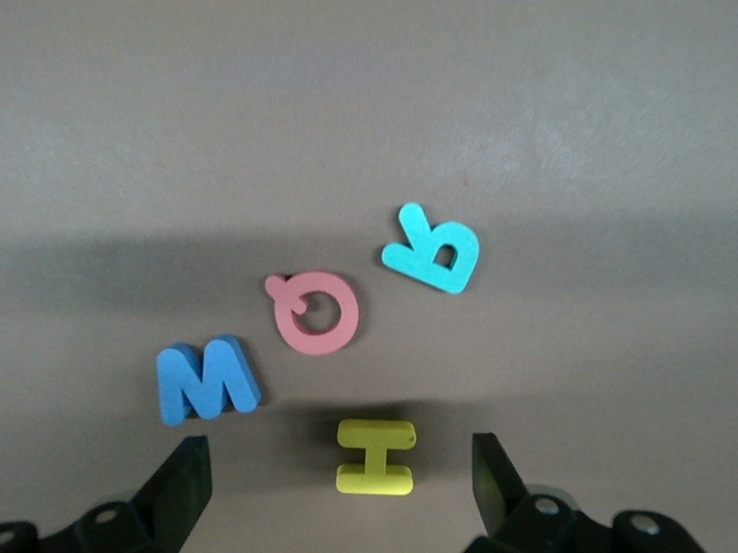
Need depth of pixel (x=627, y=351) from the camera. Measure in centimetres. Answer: The estimated depth of pixel (x=627, y=351) from the camera is 18.1 centimetres.
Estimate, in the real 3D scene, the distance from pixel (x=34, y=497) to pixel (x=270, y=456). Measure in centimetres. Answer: The distance of pixel (x=34, y=497) from pixel (x=270, y=456) is about 10.4 centimetres.
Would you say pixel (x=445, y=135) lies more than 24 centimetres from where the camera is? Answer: No.
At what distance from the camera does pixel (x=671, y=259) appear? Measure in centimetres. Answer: The depth of pixel (x=671, y=259) is 17.6 centimetres.
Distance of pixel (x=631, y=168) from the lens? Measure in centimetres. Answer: In this image, the depth of pixel (x=631, y=168) is roughly 17.1 centimetres.
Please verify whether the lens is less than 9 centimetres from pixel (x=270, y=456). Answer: No.
